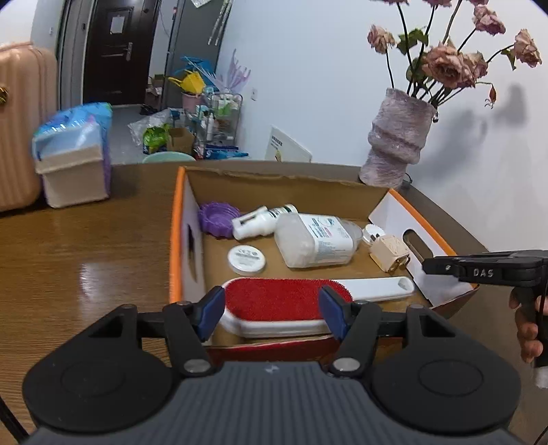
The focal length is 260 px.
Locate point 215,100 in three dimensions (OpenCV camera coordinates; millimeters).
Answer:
(-418, -938, 1675)

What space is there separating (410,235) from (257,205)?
23.0cm

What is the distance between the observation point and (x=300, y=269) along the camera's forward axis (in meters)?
0.294

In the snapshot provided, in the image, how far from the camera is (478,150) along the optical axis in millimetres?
483

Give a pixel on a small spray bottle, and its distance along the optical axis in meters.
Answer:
[261,220], 0.312 meters

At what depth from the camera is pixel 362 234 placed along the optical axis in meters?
0.343

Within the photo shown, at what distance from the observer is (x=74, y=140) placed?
0.231 m

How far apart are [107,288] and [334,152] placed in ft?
3.247

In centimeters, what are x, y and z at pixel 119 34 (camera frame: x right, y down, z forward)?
(-245.5, -309.2, 262.1)

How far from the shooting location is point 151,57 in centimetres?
316.2

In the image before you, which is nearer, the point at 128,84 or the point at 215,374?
the point at 215,374

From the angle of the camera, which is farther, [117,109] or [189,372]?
[117,109]

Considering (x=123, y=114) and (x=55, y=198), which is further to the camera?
(x=123, y=114)

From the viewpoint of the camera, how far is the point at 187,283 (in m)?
0.177

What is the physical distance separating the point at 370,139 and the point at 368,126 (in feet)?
1.250

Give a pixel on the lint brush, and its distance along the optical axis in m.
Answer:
(274, 304), 0.209 m

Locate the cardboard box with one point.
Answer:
(176,236)

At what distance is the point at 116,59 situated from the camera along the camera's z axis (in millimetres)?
2878

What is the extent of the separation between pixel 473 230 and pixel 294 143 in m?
0.949

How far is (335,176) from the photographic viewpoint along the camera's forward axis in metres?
0.569

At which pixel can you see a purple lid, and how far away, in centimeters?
(217, 223), 29.6 centimeters
